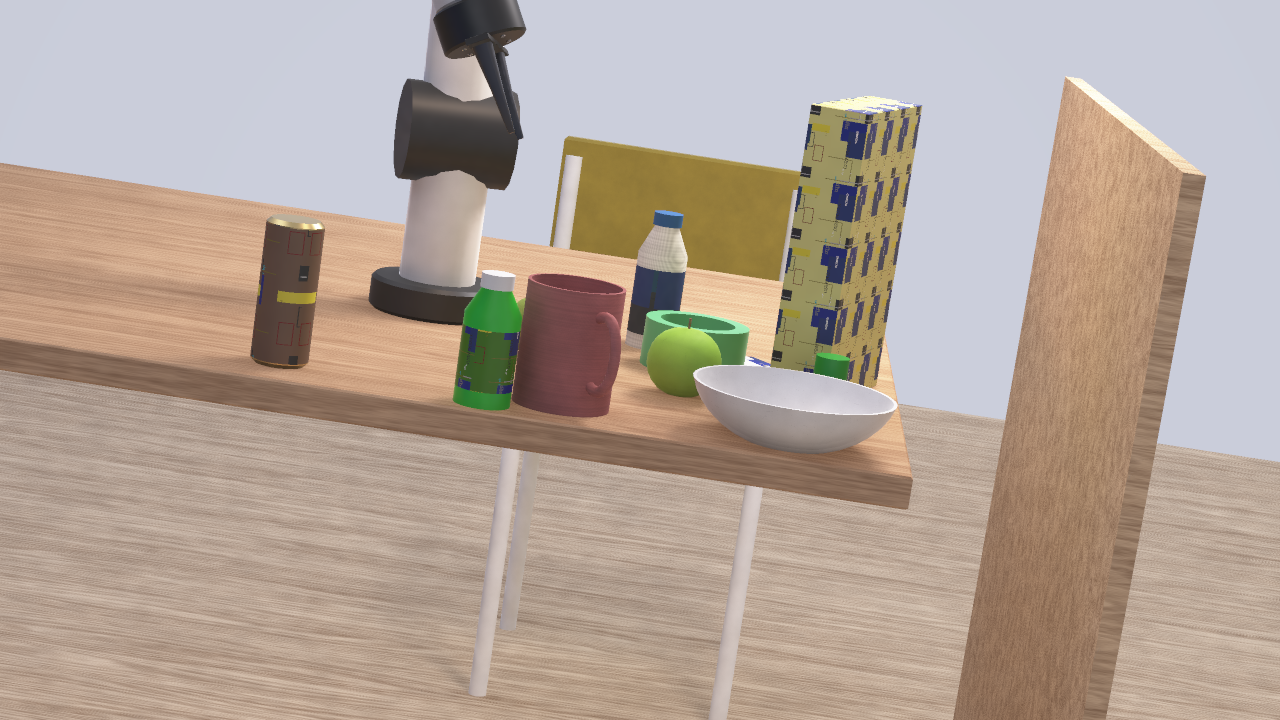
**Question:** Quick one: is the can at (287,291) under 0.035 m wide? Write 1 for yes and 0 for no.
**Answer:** 0

